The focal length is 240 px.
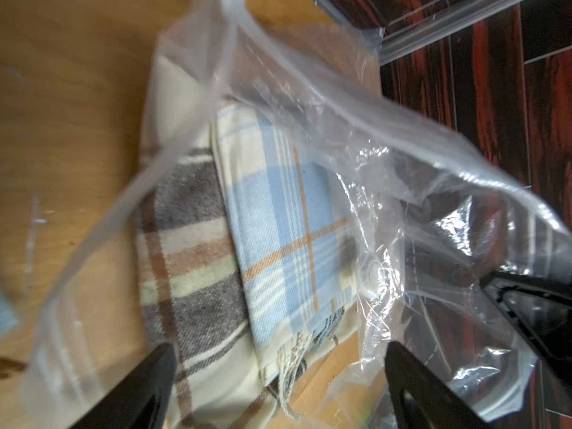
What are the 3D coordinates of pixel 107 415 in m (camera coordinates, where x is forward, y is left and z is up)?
(0.059, 0.047, -0.049)

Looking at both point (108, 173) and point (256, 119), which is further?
point (256, 119)

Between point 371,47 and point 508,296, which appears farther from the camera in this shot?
point 371,47

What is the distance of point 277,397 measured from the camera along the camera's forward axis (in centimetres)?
23.8

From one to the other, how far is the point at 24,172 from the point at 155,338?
124 mm

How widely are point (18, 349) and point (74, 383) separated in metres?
0.037

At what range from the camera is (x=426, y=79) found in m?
0.606

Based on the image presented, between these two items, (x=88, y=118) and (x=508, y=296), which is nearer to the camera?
(x=88, y=118)

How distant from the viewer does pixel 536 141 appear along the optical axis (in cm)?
51.2

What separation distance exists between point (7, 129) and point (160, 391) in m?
0.158

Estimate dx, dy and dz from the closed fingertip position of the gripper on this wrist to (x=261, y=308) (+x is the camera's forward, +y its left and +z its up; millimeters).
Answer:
(121, 16, -29)

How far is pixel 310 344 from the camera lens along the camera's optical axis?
296 millimetres

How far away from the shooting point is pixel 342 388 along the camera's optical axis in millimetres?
416

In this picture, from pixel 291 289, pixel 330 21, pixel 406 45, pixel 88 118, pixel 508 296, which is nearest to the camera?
pixel 88 118

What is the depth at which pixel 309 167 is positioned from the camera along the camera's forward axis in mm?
265

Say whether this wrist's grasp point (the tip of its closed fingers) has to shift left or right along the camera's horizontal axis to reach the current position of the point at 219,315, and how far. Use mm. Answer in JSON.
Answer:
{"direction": "left", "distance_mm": 47}

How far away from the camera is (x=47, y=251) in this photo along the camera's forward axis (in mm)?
134

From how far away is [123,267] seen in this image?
0.544 feet

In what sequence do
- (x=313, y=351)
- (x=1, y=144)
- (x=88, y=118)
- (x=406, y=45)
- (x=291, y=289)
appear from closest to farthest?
(x=1, y=144), (x=88, y=118), (x=291, y=289), (x=313, y=351), (x=406, y=45)

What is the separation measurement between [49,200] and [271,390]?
0.234 metres

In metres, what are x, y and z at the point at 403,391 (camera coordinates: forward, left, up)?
(0.082, -0.038, -0.055)

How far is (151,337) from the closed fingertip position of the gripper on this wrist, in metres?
0.113

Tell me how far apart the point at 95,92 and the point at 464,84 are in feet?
2.283

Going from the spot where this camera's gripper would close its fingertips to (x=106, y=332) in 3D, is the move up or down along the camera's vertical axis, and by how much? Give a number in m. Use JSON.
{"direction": "down", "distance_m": 0.025}

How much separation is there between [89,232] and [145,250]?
0.123 ft

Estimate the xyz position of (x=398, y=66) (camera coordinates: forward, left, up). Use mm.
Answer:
(636, -284, 355)

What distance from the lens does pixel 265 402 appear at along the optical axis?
0.737 feet
